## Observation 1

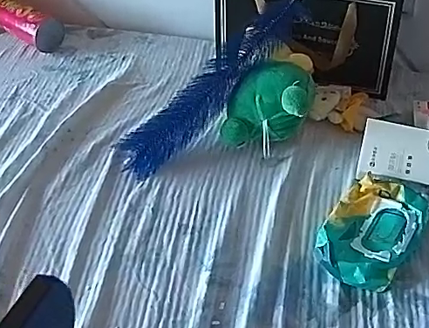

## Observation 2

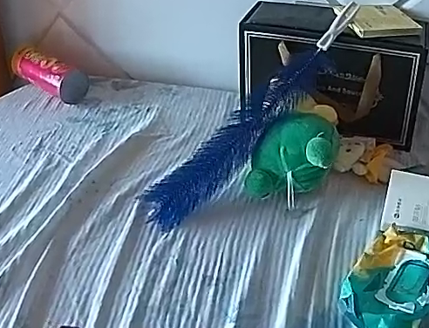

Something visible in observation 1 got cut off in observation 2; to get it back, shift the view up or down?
down

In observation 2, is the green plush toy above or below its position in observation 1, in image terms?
below

